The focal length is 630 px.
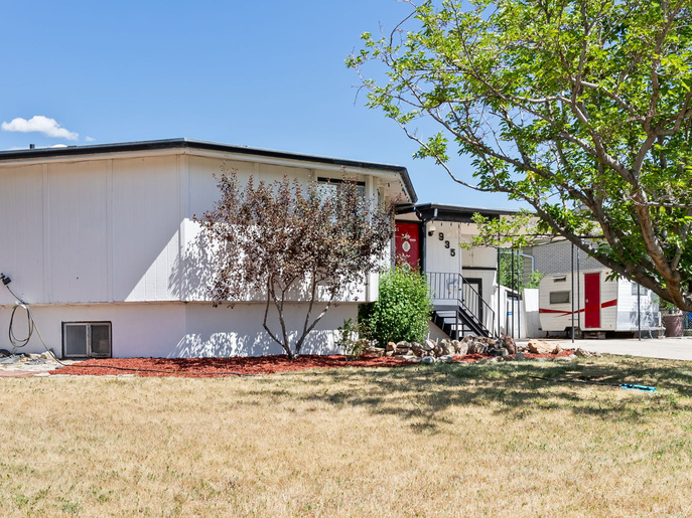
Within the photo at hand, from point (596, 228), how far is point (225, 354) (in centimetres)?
763

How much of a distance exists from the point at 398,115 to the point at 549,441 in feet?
19.8

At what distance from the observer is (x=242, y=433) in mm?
6330

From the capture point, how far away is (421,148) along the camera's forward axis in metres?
10.7

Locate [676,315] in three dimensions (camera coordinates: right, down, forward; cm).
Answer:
(1190, 200, 2403)

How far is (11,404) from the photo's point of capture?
296 inches

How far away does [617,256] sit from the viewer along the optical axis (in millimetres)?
10840

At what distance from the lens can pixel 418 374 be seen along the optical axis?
10600mm

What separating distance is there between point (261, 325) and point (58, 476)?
28.2 feet

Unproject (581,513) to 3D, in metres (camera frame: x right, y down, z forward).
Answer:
(1.52, 1.65, 4.33)

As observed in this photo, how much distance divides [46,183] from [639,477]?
11.4 metres

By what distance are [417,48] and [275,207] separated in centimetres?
402

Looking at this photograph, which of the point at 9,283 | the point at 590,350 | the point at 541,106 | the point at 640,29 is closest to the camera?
the point at 640,29

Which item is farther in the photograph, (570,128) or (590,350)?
(590,350)

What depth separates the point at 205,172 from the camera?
12200mm

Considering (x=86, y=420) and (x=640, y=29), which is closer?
(x=86, y=420)

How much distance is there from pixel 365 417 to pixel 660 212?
6.16 meters

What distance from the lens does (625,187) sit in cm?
940

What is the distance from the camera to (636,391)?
917 cm

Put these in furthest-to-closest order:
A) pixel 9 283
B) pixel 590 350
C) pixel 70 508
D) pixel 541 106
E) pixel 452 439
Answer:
pixel 590 350
pixel 9 283
pixel 541 106
pixel 452 439
pixel 70 508

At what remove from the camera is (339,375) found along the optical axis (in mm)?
10401

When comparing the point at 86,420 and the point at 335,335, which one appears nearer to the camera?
the point at 86,420

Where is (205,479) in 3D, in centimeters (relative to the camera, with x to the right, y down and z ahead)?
(-108, 170, 485)
